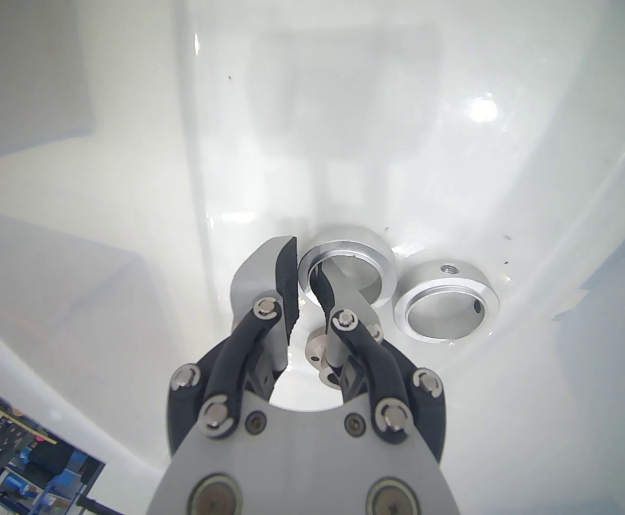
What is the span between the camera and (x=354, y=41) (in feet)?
0.249

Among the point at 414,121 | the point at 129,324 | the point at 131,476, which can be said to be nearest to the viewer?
the point at 414,121

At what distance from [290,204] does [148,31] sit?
3.55 inches

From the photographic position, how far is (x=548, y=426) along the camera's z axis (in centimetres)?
19.4

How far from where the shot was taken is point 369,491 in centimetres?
4.7

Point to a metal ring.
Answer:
(383,265)

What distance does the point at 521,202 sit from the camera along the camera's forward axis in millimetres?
93

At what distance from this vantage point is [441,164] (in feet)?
0.301

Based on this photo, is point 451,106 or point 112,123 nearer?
point 451,106

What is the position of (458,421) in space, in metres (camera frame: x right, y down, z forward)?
(0.142, 0.149, 0.204)

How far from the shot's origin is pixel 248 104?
94 mm

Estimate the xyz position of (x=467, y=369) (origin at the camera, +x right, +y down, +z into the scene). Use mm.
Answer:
(115, 77, 159)

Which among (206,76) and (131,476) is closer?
(206,76)

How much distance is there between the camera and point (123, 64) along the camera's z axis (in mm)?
93

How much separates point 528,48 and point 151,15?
5.36 inches

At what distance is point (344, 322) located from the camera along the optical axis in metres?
0.085

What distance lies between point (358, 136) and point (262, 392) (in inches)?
4.08

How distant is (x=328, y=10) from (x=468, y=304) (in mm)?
145
